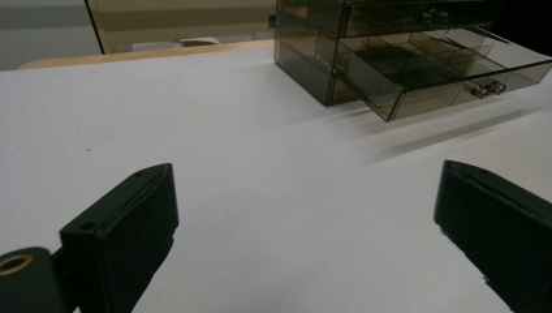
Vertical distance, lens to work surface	14.8 cm
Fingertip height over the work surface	7.2 cm
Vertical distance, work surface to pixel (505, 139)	0.0 cm
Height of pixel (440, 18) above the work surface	8.3 cm
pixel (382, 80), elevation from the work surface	5.4 cm
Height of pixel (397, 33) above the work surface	7.1 cm
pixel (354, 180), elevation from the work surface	0.0 cm
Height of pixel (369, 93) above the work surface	3.8 cm
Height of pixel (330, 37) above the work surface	6.9 cm
